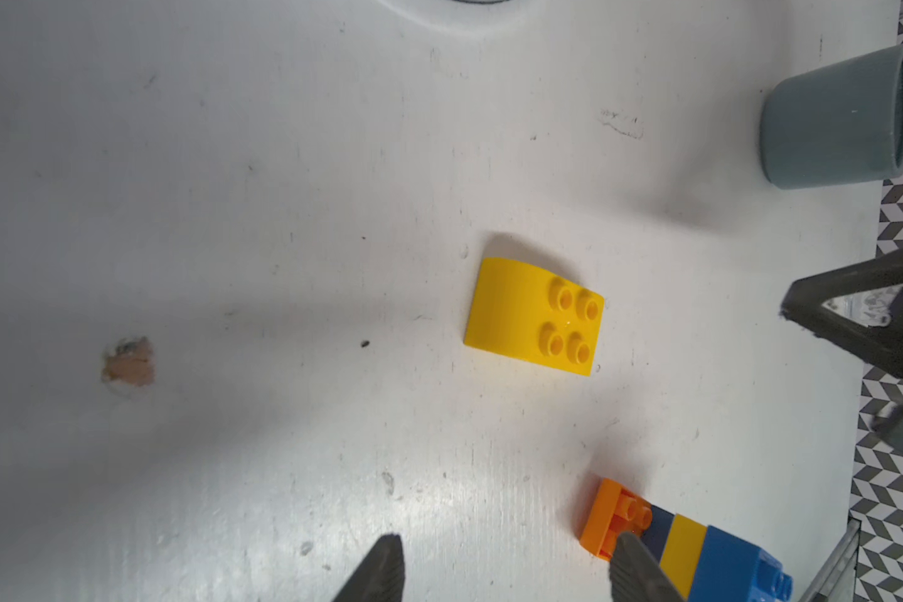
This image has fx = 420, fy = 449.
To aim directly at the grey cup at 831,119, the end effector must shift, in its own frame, up.
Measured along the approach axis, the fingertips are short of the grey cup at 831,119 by 24 centimeters.
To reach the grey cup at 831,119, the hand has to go right.
